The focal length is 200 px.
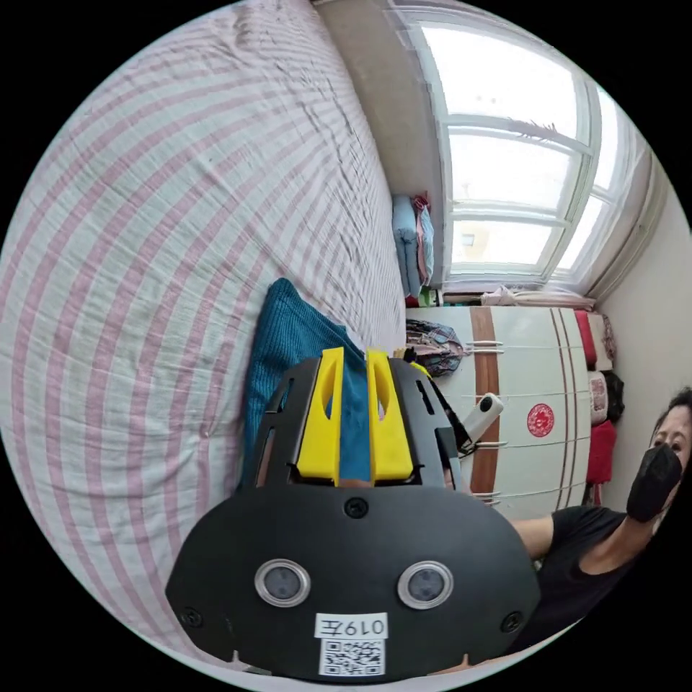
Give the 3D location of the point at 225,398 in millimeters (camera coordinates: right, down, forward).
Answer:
(-143, 54, 204)

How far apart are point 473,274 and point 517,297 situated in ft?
2.186

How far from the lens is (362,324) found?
61.7cm

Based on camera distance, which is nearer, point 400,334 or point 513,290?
point 400,334

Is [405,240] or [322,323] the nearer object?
[322,323]

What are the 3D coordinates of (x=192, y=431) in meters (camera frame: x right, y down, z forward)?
(-0.161, 0.082, 0.160)

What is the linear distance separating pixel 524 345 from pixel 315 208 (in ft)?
8.159

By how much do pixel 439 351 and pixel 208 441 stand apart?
6.597 ft

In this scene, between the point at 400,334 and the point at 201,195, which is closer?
the point at 201,195

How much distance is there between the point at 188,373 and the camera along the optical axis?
6.29 inches

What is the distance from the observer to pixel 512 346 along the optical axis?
1.821 metres

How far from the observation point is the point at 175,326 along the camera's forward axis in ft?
0.477

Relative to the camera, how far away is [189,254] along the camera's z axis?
147 millimetres

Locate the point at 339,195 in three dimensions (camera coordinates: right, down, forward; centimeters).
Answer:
(-2.7, -41.1, 44.3)

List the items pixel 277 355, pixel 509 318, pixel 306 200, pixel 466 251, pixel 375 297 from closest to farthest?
pixel 277 355
pixel 306 200
pixel 375 297
pixel 509 318
pixel 466 251

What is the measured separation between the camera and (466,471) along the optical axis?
159.2cm

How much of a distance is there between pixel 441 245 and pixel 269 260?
2.060 meters

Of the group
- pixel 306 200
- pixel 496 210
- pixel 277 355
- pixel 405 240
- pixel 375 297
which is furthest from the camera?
pixel 496 210

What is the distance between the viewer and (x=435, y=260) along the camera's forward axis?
77.09 inches

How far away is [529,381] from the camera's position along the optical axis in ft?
5.343

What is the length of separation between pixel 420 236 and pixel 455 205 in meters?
1.026

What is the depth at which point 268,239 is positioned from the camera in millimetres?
249

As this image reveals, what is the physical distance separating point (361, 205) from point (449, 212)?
58.46 inches
